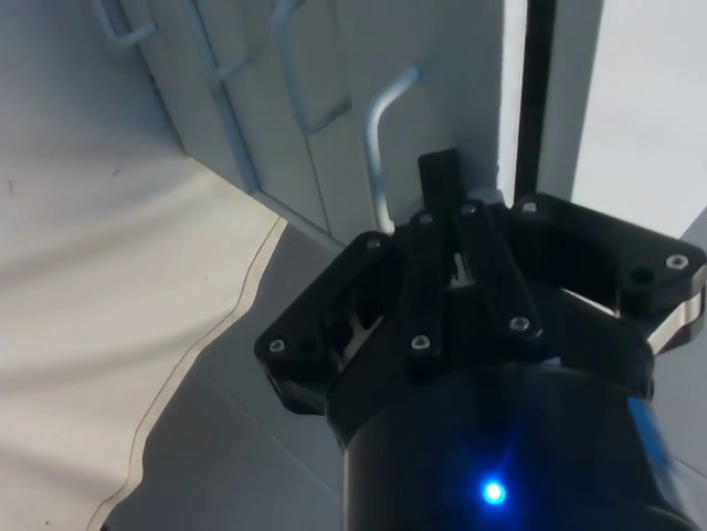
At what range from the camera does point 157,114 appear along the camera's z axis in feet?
1.681

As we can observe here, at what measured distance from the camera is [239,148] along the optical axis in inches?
18.14

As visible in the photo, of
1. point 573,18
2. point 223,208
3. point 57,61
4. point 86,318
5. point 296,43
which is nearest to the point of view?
point 573,18

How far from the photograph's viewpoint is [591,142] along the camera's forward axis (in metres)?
0.242

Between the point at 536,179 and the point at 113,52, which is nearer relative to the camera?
the point at 536,179

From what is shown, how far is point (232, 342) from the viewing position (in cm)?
134.5

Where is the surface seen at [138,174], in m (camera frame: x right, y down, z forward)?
(-0.169, -0.080, 0.525)

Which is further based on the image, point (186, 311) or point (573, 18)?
point (186, 311)

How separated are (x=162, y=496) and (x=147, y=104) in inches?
44.98

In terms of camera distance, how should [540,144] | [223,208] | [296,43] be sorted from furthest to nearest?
[223,208] → [296,43] → [540,144]

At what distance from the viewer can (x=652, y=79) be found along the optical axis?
0.248m

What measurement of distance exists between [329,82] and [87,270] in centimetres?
30.6

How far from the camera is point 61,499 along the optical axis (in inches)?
25.18

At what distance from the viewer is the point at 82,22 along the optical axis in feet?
1.437

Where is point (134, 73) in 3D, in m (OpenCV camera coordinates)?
(-0.158, -0.145, 0.482)

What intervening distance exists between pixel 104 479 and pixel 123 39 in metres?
0.443

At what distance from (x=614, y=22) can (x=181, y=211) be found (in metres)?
0.433

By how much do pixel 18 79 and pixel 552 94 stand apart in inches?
13.64

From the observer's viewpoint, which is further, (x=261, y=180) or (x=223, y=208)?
(x=223, y=208)

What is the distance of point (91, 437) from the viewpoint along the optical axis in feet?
2.059

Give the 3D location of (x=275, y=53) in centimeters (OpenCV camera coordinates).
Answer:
(-4.0, -11.2, 33.9)

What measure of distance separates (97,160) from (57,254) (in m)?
0.078

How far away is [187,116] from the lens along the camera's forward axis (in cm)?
47.9
